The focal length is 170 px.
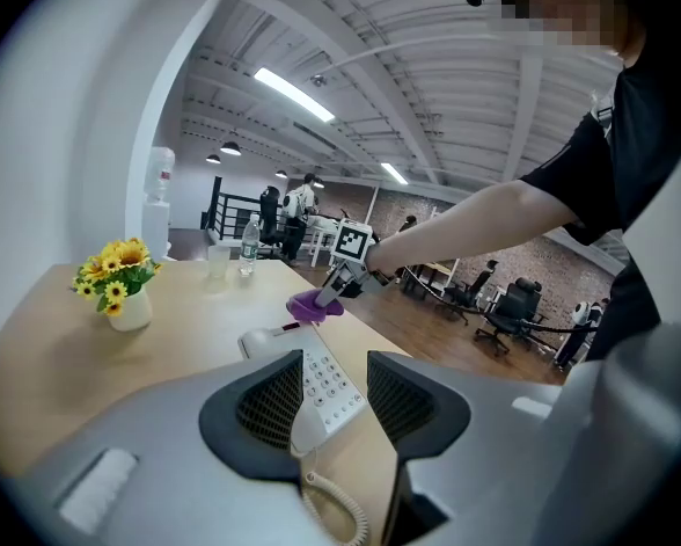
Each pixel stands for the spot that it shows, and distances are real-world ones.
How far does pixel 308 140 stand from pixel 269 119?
1.138 m

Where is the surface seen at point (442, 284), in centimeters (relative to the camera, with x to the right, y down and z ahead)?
(266.7, 30.2, 421.3)

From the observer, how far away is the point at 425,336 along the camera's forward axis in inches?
87.97

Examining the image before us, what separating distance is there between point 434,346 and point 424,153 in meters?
3.307

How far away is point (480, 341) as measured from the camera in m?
2.501

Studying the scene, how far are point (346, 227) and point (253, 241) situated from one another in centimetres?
45.5

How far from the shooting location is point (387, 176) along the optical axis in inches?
190.54

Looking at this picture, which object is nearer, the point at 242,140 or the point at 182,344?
the point at 182,344

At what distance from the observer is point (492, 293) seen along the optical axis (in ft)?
11.856

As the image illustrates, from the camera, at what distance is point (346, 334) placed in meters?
0.494

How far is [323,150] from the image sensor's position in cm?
424.0

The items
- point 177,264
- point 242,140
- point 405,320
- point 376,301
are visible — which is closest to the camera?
point 177,264

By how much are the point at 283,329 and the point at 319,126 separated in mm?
4082

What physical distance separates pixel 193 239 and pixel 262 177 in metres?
3.320

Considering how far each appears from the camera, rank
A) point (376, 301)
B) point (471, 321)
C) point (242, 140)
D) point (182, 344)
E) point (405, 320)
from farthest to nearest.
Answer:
point (242, 140), point (471, 321), point (376, 301), point (405, 320), point (182, 344)

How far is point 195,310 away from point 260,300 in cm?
19.2

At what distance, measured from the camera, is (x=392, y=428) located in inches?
2.76

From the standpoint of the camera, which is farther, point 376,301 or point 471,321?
point 471,321

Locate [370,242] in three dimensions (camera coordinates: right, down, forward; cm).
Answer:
(5.6, -5.7, 32.7)

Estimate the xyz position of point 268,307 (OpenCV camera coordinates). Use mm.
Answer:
(-216, 105, 493)

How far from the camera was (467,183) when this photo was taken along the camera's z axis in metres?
3.632

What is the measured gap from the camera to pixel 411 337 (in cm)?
211.9

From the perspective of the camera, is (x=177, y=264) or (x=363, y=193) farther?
(x=363, y=193)
